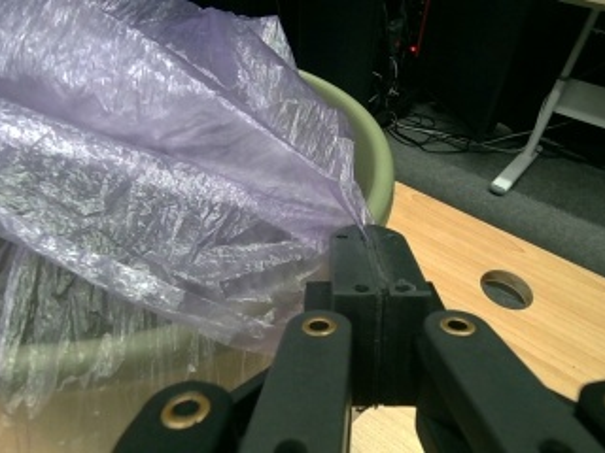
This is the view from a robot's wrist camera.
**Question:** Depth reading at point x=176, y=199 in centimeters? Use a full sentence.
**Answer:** Point x=176, y=199 has a depth from the camera of 14.3 cm.

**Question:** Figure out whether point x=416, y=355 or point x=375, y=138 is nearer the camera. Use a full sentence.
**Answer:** Comparing point x=375, y=138 with point x=416, y=355, the nearer to the camera is point x=416, y=355.

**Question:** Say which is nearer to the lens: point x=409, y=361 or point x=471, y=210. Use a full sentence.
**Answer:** Comparing point x=409, y=361 with point x=471, y=210, the nearer to the camera is point x=409, y=361.

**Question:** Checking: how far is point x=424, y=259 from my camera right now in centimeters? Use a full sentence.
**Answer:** The distance between the lens and point x=424, y=259 is 40.8 cm.

